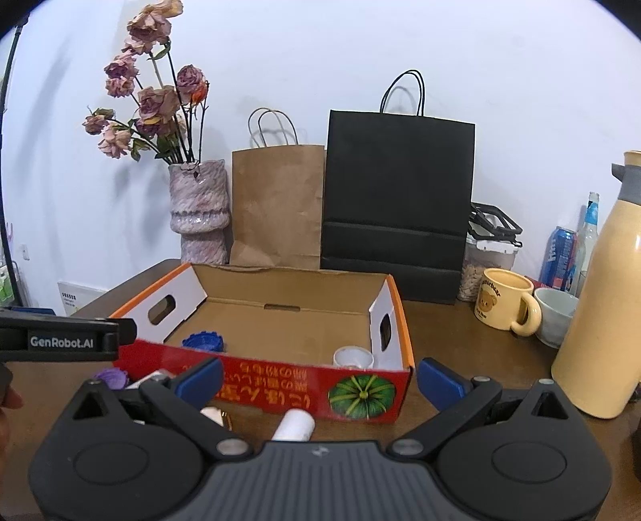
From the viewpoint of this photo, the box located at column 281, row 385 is 0.254 m away.
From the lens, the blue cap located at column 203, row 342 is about 0.350 m away.
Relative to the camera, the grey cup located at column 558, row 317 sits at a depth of 0.346 m.
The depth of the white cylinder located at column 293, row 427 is 0.229 m.
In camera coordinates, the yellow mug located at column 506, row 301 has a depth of 0.412 m.
